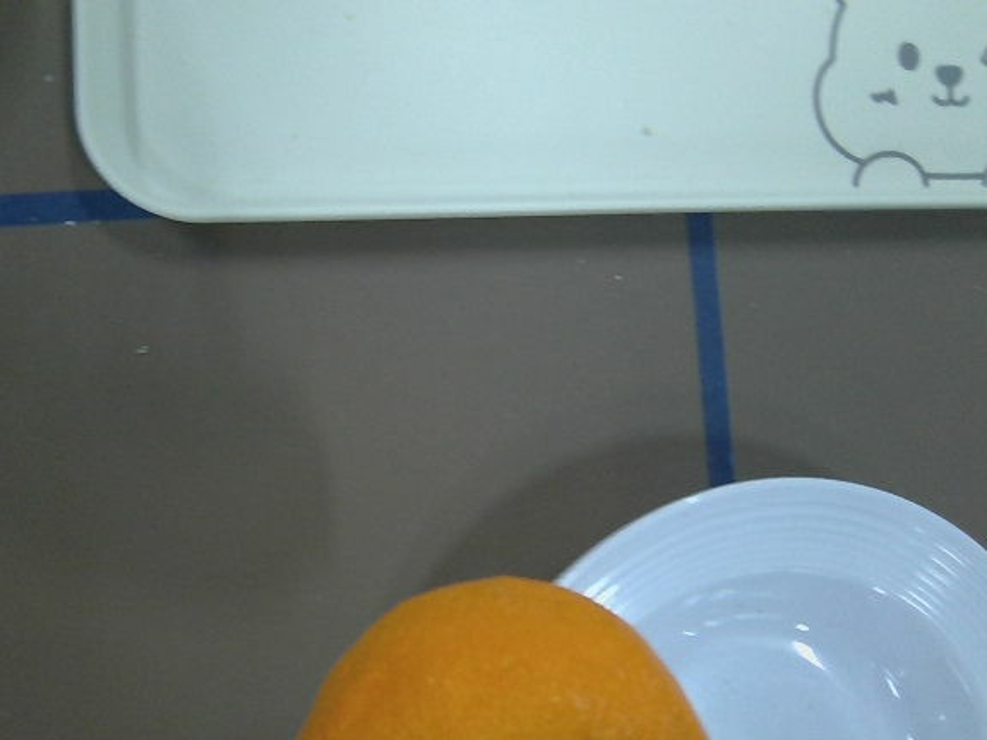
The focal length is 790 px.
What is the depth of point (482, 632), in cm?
16.3
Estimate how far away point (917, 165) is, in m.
0.29
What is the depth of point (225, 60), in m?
0.25
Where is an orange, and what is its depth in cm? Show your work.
Position in the image: (554, 694)
Endpoints: (316, 699), (686, 699)
Size in the image = 686 - 316 = 370 px
Physical size ≈ 7.9 cm
Distance = focal length × physical size / size in the image = 790 × 7.9 / 370 = 16.9 cm
